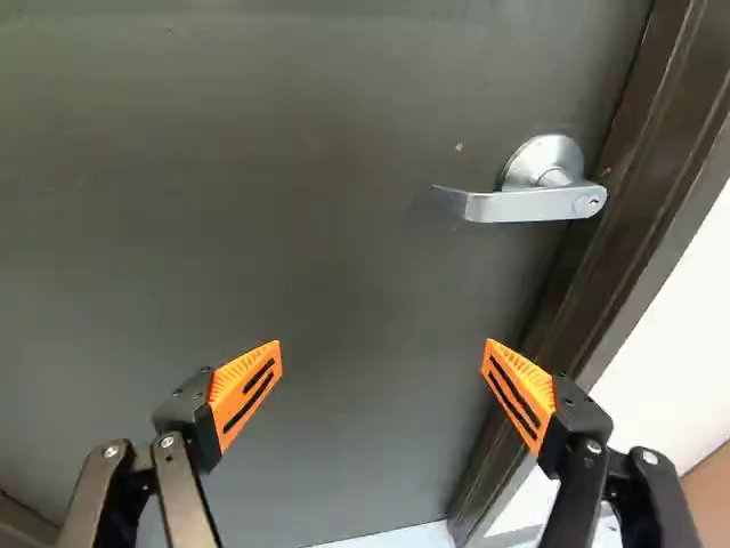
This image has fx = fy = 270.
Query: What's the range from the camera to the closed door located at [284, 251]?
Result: ~27.7 cm
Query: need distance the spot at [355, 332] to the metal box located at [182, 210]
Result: No metal box in view
